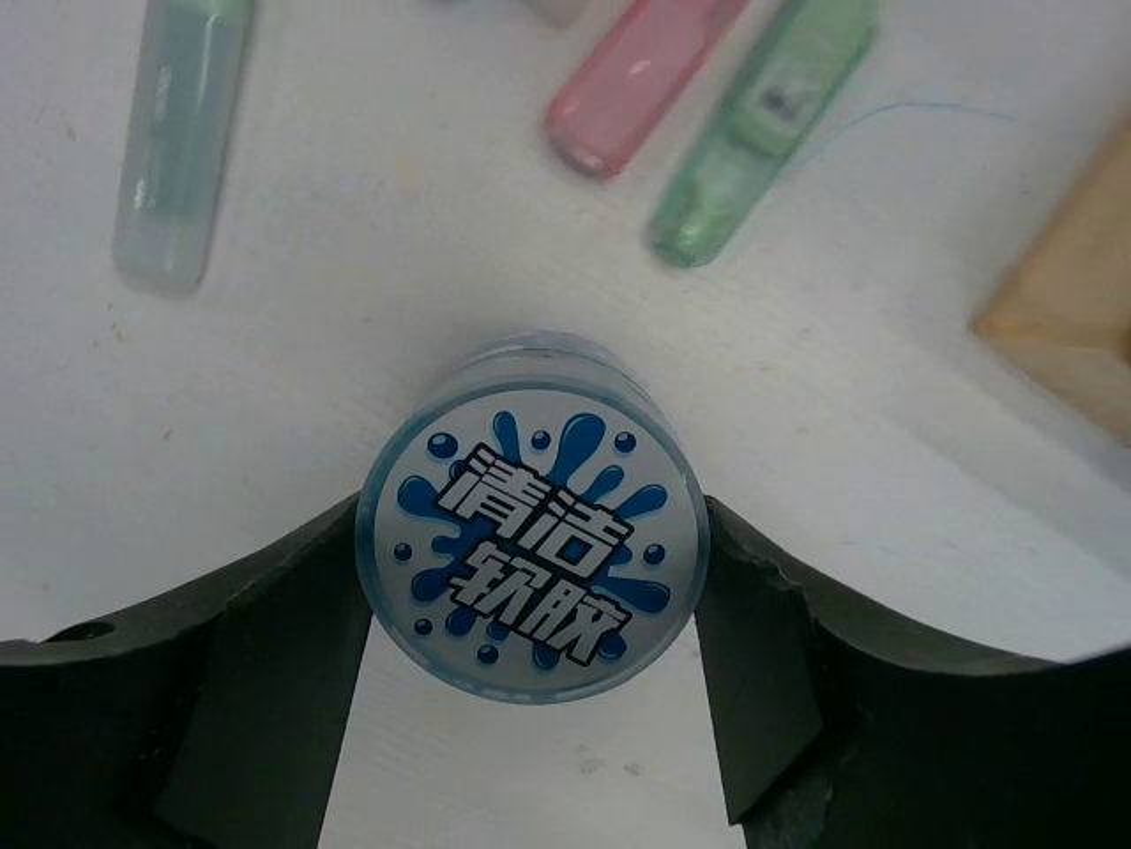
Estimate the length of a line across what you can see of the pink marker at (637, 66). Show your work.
Real size ~ 2.6 cm
Edge pixels: (601, 39), (677, 97)
Size in pixels = sqrt((677 - 601)**2 + (97 - 39)**2) = 96 px
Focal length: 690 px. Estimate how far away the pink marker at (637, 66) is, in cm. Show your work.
Depth = focal length * real size / size in pixels = 690 * 2.6 / 96 = 18.7 cm
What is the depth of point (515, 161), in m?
0.203
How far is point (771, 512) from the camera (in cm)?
22.8
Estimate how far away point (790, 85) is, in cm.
19.1
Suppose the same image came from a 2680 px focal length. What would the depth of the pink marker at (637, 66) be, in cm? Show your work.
Depth = focal length * real size / size in pixels = 2680 * 2.6 / 96 = 72.6 cm
